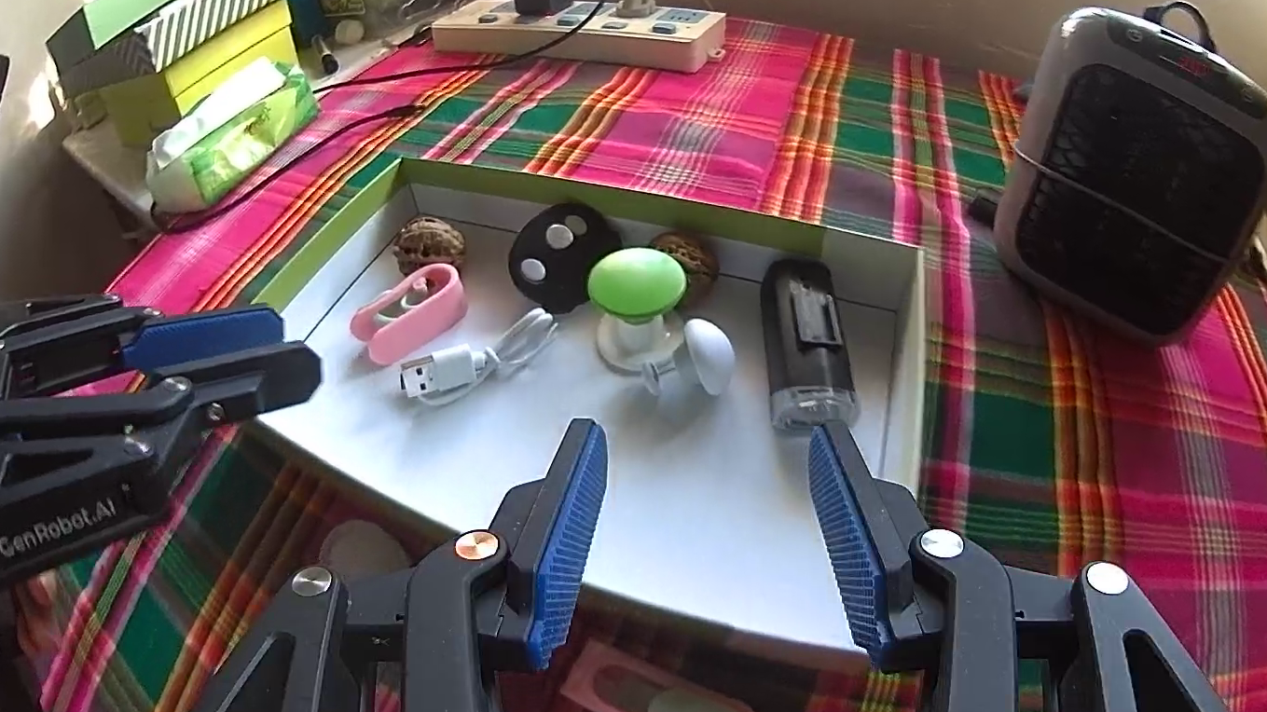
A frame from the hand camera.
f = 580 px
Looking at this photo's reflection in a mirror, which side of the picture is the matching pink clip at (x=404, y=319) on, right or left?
Right
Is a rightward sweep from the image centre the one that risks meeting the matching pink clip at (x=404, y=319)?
No
